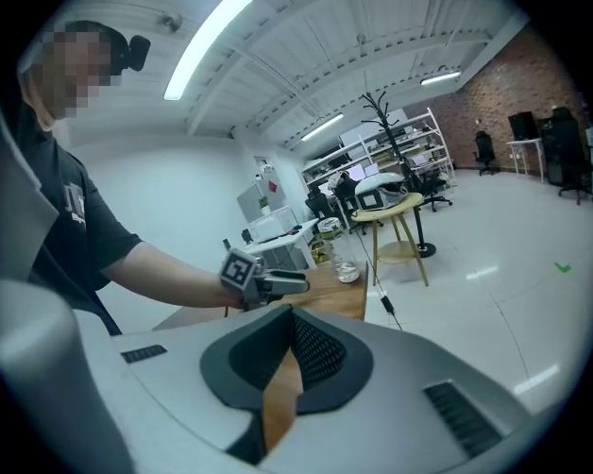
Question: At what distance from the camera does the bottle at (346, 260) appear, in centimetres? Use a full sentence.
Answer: Along the camera's viewing axis, the bottle at (346, 260) is 36.1 centimetres out.

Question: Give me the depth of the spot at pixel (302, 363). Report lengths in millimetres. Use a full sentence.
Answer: The spot at pixel (302, 363) is at a depth of 81 millimetres.

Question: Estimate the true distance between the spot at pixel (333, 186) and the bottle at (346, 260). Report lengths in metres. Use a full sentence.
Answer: The spot at pixel (333, 186) and the bottle at (346, 260) are 2.233 metres apart.

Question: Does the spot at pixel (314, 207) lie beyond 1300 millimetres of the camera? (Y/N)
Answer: Y.

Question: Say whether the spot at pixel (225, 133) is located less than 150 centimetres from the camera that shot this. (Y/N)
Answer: N.

